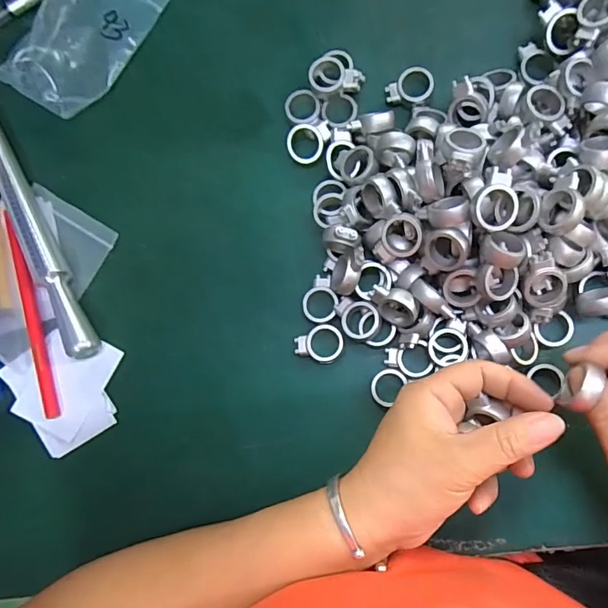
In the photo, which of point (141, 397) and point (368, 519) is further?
point (141, 397)

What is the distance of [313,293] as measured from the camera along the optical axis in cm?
31.6

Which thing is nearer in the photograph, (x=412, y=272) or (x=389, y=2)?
(x=412, y=272)

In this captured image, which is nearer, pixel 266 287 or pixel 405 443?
pixel 405 443

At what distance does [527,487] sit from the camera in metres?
0.27

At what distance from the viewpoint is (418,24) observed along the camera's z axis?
0.35 m

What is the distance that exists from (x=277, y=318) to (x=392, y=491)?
0.534 ft

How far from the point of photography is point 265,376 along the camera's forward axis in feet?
1.07

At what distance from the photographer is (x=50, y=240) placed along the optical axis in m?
0.37

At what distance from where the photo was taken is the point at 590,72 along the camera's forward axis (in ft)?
0.92

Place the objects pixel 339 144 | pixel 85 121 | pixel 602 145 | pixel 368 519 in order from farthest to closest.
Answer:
1. pixel 85 121
2. pixel 339 144
3. pixel 602 145
4. pixel 368 519

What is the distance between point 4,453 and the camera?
16.40 inches

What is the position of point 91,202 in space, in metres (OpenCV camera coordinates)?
(-0.153, -0.072, 0.377)

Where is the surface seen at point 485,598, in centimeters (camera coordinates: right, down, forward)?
(8.9, 14.5, 19.3)

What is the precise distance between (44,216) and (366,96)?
9.95 inches

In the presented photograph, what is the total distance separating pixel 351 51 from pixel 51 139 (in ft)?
0.77

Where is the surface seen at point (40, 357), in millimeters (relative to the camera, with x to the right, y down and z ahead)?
(-185, 42, 355)

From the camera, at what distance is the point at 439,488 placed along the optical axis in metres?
0.20

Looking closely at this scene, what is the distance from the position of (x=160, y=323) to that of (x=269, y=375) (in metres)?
0.09

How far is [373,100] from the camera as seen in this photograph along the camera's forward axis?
0.34m

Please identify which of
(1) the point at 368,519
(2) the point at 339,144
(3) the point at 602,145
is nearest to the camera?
(1) the point at 368,519

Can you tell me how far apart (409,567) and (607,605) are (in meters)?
0.19

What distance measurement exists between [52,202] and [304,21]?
233 millimetres
